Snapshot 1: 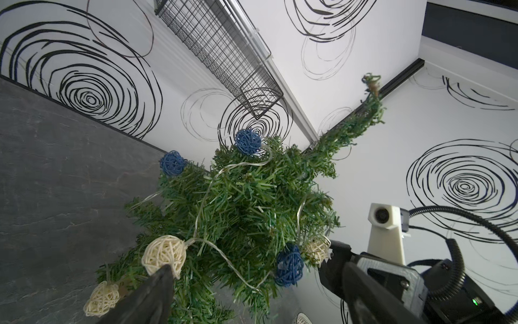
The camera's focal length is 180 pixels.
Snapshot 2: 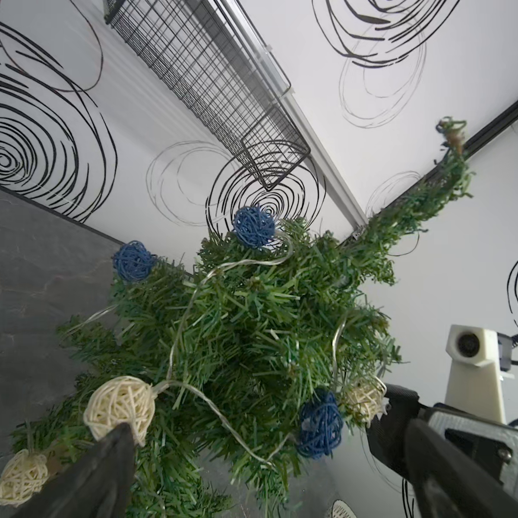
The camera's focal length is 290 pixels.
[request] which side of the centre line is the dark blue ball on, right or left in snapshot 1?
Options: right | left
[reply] left
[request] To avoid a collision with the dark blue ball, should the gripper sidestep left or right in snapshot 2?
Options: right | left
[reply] right
